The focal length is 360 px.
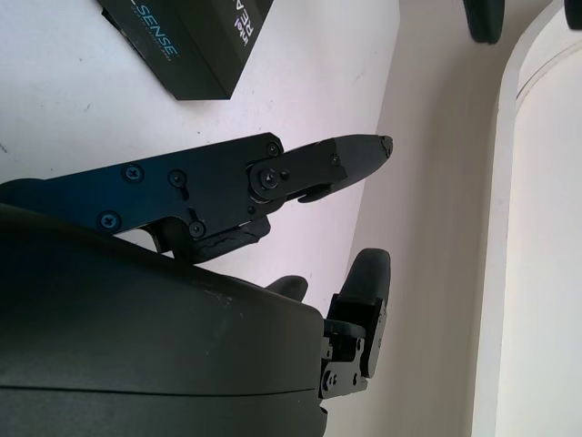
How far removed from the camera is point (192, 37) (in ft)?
0.639

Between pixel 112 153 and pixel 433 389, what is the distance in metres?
0.491

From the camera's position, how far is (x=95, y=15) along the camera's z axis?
0.606 feet

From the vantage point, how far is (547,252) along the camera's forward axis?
21.41 inches

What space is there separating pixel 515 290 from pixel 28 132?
1.966 feet

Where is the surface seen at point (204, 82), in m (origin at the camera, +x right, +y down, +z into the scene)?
(-0.058, -0.084, 0.219)

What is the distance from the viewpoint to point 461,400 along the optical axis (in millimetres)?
469

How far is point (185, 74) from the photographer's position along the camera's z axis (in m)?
0.216

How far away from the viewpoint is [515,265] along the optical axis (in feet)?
1.786

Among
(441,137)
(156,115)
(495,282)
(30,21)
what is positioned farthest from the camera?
(441,137)

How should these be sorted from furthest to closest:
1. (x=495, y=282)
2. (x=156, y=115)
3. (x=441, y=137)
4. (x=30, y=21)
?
(x=441, y=137) → (x=495, y=282) → (x=156, y=115) → (x=30, y=21)

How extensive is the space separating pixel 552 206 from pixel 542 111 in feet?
0.608

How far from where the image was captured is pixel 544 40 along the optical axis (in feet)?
2.005

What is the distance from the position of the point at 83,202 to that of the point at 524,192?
664 millimetres

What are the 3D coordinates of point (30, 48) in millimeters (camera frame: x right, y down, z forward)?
(-121, -77, 159)

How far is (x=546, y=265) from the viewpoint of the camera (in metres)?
0.537

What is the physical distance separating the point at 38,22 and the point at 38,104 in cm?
3.6

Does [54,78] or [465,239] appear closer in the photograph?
[54,78]

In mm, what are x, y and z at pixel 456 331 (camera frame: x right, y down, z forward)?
(226, 160, 508)

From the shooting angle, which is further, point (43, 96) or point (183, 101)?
point (183, 101)

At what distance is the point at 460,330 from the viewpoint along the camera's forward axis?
50.6 centimetres

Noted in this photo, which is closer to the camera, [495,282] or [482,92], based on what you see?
[495,282]

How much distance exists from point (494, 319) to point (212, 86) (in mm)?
427
